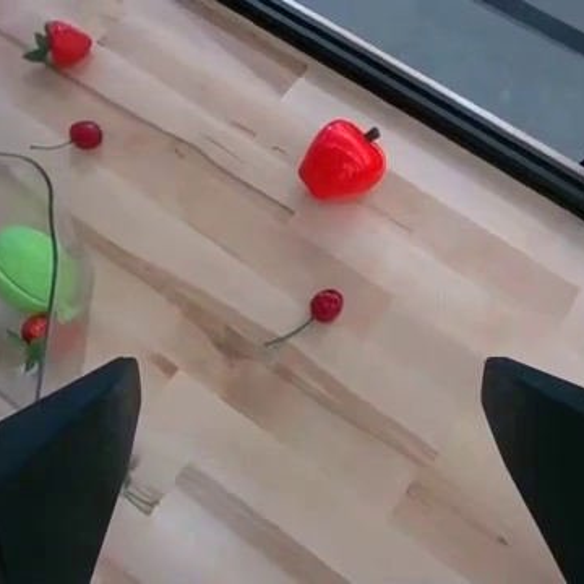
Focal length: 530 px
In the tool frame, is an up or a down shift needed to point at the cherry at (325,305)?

Down

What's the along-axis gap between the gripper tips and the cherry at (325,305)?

9.6 in

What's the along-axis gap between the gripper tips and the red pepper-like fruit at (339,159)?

11.1 in

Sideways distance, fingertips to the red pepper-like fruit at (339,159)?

Right: 1.3 in

